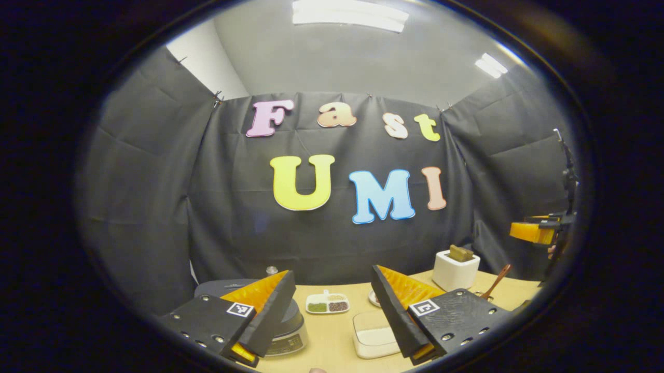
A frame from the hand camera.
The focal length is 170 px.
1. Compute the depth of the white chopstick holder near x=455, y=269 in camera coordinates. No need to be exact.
Approximately 45 centimetres.
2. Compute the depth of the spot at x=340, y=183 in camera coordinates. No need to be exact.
Approximately 93 centimetres.
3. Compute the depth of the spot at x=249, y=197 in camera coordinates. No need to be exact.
Approximately 84 centimetres.
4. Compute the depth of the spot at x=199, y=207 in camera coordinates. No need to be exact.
Approximately 73 centimetres.
